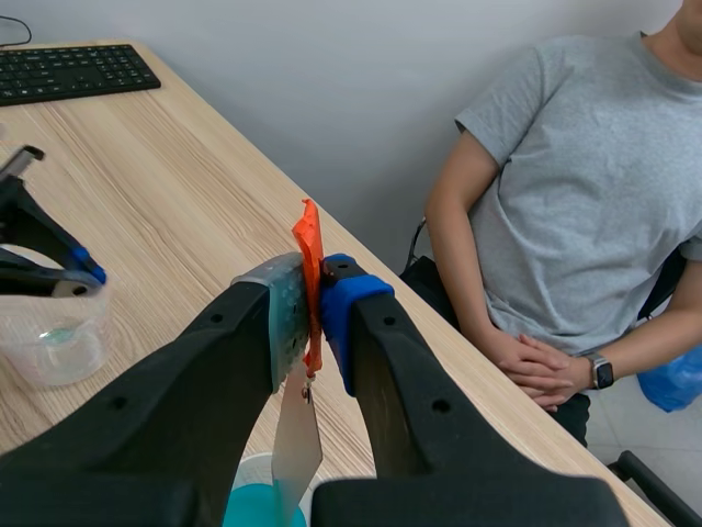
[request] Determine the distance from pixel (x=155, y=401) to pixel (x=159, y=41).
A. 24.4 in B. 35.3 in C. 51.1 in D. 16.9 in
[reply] B
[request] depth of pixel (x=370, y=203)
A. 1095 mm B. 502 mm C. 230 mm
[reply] A
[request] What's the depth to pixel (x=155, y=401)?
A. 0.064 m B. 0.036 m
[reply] A
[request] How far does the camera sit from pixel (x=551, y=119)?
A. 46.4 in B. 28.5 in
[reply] B
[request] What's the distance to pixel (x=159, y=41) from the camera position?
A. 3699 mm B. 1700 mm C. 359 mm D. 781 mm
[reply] D
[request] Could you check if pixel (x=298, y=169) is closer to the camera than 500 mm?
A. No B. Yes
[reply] A
